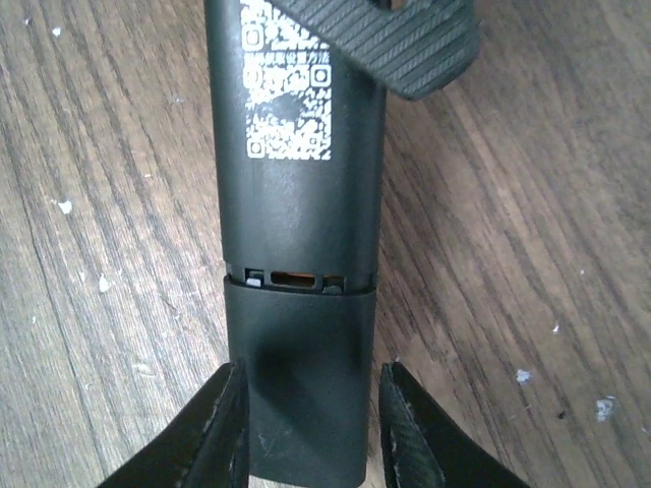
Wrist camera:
| the remote control at (296, 203) distance from lens | 8.8 centimeters |
| excess range of point (392, 163) relative to the short black cover at (300, 377) | 3.0 centimeters |
| sensor-to-point (201, 229) distance | 13.6 centimeters |
| viewer distance to point (573, 288) | 11.8 centimeters |
| point (125, 193) distance to camera | 14.2 centimeters |
| lens-to-point (445, 422) distance | 6.4 centimeters |
| dist point (125, 193) to the short black cover at (300, 377) | 9.4 centimeters |
